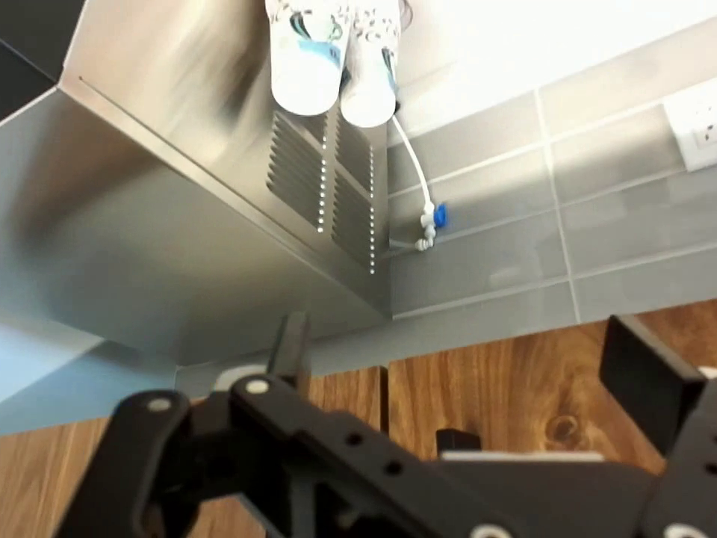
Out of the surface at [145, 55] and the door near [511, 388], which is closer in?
The door near [511, 388].
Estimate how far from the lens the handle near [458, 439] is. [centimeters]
27.2cm.
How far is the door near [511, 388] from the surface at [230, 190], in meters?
0.298m.
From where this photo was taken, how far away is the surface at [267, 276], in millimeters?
593mm.
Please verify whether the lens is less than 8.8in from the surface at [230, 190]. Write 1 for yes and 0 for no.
0
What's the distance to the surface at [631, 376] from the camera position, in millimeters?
144mm.
